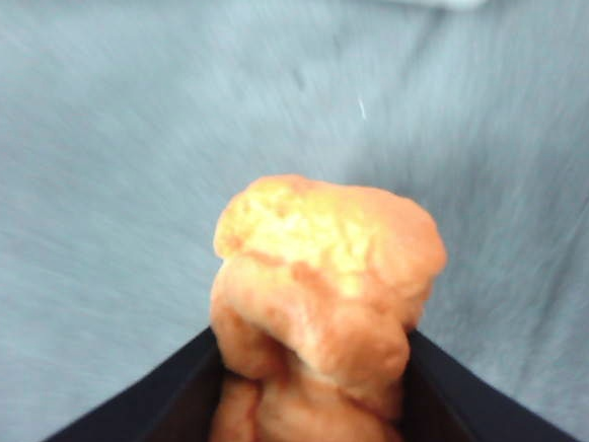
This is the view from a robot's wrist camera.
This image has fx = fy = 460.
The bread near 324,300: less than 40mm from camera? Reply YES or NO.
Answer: NO.
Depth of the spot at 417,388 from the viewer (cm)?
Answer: Approx. 9.3cm.
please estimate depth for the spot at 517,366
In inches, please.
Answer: Approx. 6.6in.
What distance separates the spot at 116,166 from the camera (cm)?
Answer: Approx. 21.3cm.
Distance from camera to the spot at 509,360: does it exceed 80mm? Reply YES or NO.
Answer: YES.
